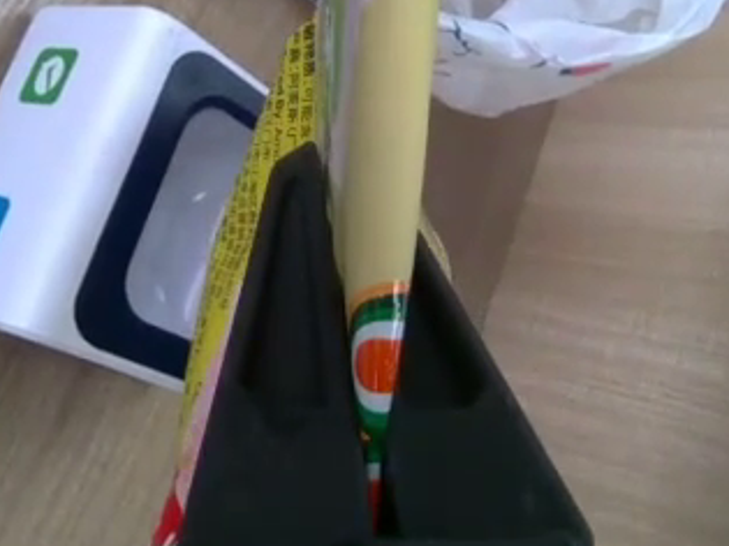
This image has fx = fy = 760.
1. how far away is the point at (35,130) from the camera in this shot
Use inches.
Depth: 7.5 inches.
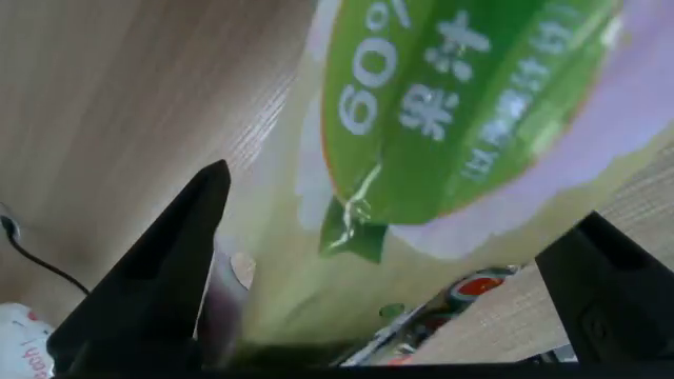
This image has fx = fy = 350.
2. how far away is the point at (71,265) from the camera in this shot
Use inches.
Depth: 16.1 inches.
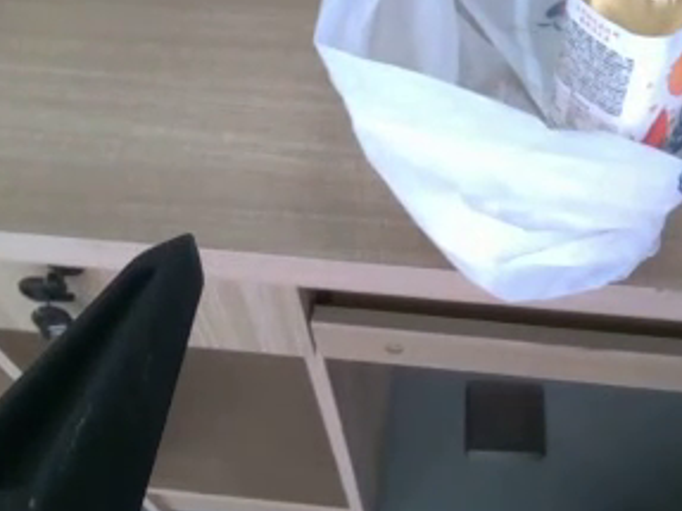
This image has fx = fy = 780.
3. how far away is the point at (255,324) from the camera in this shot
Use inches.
Depth: 20.9 inches.
